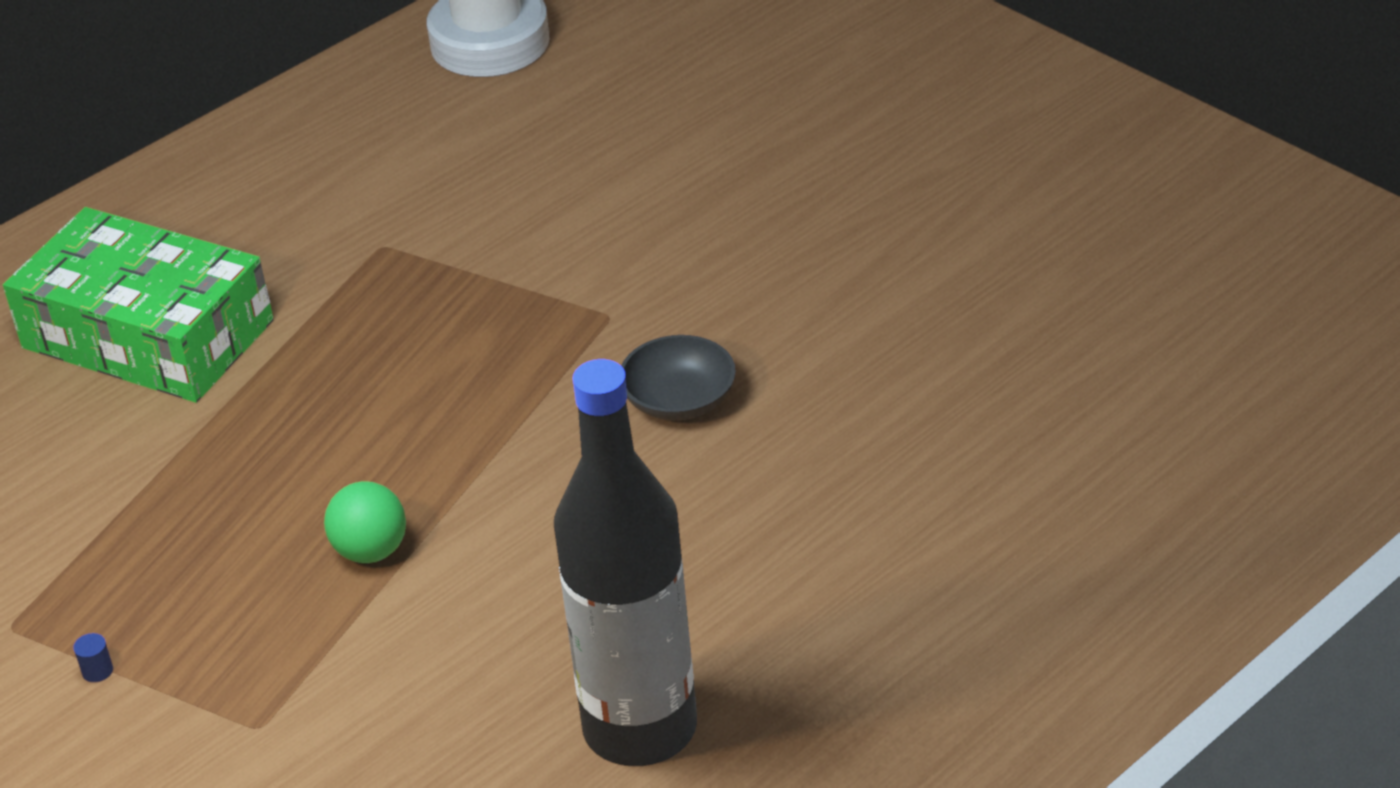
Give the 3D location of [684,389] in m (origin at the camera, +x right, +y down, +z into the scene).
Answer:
(-0.012, -0.003, 1.955)

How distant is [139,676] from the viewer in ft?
5.827

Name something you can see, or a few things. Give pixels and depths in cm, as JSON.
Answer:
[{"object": "box", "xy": [139, 303], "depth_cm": 197.4}, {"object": "cylinder", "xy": [93, 657], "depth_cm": 175.9}]

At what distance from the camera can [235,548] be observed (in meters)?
1.863

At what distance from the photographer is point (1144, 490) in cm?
185.0

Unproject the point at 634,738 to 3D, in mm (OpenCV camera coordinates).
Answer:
(-42, 219, 1672)

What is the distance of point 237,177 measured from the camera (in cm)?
219.8

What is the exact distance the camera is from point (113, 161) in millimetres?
3489

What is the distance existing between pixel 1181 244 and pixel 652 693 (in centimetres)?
65.1

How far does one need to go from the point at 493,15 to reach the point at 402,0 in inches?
59.49

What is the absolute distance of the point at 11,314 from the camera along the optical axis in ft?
6.637

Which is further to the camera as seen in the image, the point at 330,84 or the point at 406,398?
the point at 330,84

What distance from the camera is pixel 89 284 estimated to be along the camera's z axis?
6.547 feet

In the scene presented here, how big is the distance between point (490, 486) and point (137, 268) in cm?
34.1

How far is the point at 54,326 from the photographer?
200.6cm

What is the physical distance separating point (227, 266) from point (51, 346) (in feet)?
0.507

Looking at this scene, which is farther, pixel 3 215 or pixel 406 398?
pixel 3 215

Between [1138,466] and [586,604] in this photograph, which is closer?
[586,604]
